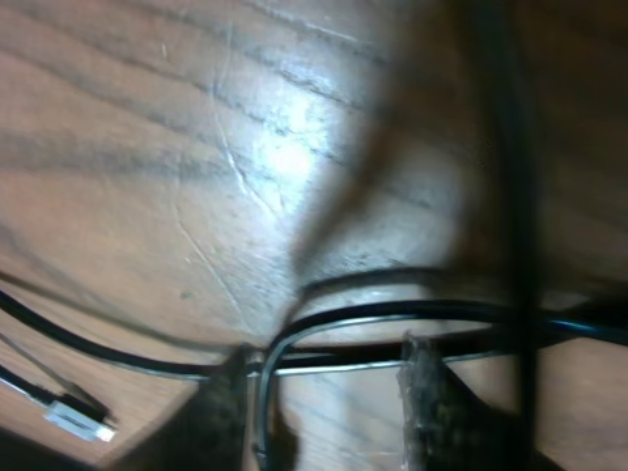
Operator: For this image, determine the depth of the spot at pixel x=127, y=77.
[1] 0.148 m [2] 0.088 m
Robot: [2] 0.088 m
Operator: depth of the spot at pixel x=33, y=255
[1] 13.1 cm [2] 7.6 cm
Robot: [1] 13.1 cm
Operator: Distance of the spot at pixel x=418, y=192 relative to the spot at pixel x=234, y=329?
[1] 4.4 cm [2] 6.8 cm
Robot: [2] 6.8 cm
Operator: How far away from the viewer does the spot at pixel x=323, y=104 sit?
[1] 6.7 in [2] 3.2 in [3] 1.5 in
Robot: [2] 3.2 in
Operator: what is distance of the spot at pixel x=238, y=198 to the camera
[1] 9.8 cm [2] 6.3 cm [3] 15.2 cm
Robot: [1] 9.8 cm
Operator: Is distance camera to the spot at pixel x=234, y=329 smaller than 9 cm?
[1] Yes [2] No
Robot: [2] No
